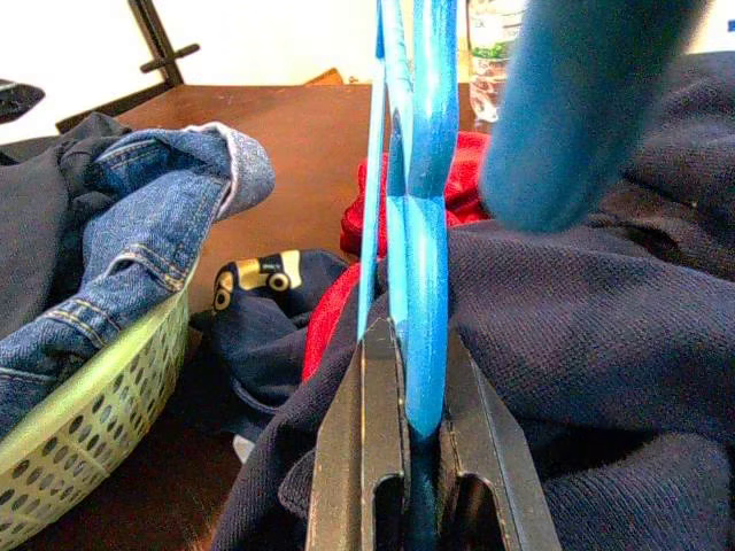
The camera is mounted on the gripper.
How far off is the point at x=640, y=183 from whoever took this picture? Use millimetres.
166 millimetres
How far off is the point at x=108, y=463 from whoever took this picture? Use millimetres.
203 millimetres
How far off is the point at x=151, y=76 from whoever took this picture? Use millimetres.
897 millimetres
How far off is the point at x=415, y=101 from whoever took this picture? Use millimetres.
65 millimetres
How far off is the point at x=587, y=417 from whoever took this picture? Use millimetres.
100 millimetres
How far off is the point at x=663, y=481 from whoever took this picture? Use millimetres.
89 millimetres
